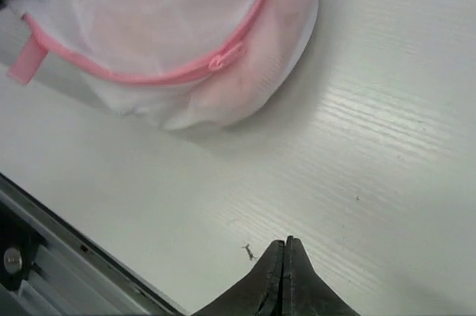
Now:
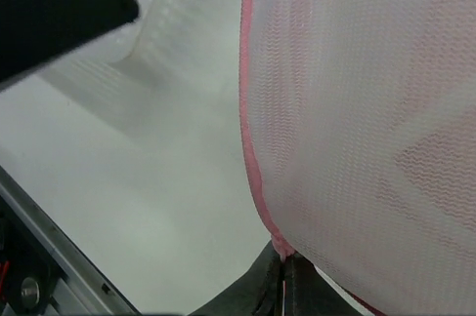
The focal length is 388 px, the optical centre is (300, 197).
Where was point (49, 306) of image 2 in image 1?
[32, 272]
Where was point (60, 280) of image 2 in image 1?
[40, 246]
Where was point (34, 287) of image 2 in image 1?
[17, 256]
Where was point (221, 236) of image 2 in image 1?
[182, 182]
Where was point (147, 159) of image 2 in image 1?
[112, 126]
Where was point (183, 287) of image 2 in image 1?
[152, 232]
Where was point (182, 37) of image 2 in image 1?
hidden
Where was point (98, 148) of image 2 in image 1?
[67, 124]
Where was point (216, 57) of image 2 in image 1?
hidden
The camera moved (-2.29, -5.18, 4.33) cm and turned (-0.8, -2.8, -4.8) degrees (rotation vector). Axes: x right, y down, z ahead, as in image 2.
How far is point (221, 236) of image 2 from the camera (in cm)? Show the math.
In image 1: (182, 182)
Lens distortion: small
With the camera's turn undone = (182, 182) rotated by (0.8, 2.8, 4.8) degrees = (204, 168)
Shift in y = 168 - 236 = -68 px
Pixels from centre = 168 - 197 = -29 px
Depth = (focal length · move down - pixels from centre · move ahead) / shift = (388 · (-5.18) - (-29) · 4.33) / (-68) = (-2009.84 - (-125.57)) / (-68) = -1884.27 / (-68) = 27.7 cm
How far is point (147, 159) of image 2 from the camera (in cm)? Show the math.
In image 1: (112, 126)
Lens distortion: small
With the camera's turn undone = (112, 126) rotated by (0.8, 2.8, 4.8) degrees = (141, 108)
Shift in y = 108 - 159 = -51 px
Pixels from centre = 108 - 197 = -89 px
Depth = (focal length · move down - pixels from centre · move ahead) / shift = (388 · (-5.18) - (-89) · 4.33) / (-51) = (-2009.84 - (-385.37)) / (-51) = -1624.47 / (-51) = 31.9 cm
